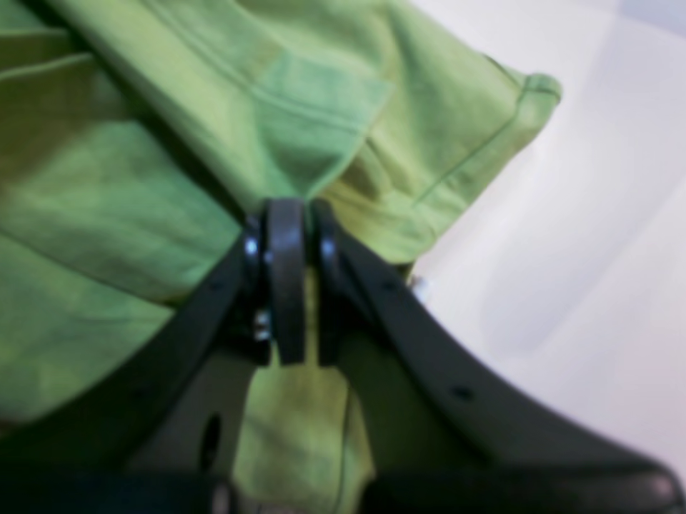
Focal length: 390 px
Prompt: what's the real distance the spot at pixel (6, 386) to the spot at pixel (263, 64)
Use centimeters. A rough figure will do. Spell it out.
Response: thirteen centimetres

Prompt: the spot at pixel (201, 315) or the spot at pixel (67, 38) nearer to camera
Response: the spot at pixel (201, 315)

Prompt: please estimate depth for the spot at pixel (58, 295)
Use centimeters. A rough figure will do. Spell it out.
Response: twelve centimetres

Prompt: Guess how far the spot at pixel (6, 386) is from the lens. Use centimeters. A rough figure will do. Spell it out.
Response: eleven centimetres

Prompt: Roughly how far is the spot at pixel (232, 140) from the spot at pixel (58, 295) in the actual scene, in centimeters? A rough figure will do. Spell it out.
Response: seven centimetres

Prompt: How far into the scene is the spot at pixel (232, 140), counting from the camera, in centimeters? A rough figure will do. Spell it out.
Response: twelve centimetres

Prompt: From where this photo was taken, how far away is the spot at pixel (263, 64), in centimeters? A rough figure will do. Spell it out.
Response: thirteen centimetres

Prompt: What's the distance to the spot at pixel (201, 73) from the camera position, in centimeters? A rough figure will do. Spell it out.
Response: twelve centimetres

